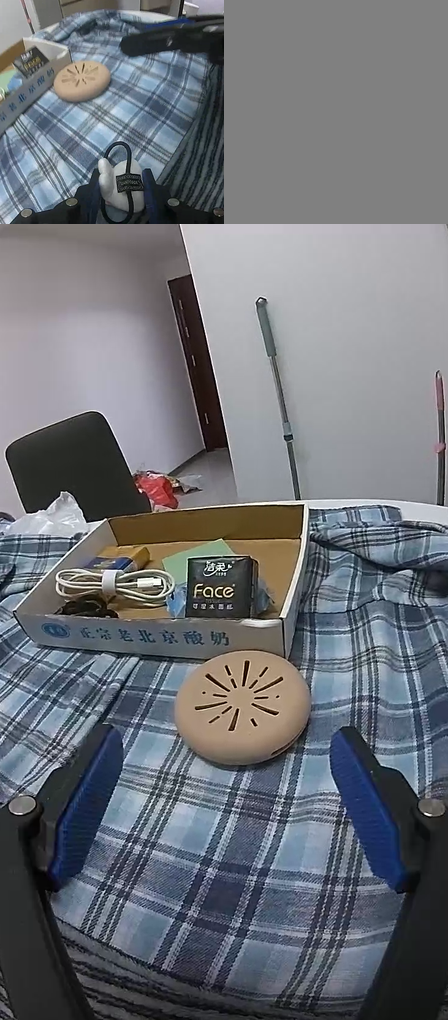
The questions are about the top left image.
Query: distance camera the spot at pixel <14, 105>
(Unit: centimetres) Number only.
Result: 18.0
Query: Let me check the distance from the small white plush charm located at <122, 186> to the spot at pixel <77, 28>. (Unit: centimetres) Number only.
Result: 34.6
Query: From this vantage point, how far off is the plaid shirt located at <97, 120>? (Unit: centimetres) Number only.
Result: 18.0
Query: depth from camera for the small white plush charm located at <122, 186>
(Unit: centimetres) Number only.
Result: 10.5
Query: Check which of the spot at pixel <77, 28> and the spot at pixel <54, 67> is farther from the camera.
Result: spot at pixel <77, 28>
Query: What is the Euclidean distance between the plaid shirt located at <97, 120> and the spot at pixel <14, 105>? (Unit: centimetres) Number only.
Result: 11.9
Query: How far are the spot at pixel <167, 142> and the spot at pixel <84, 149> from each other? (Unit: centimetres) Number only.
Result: 8.8
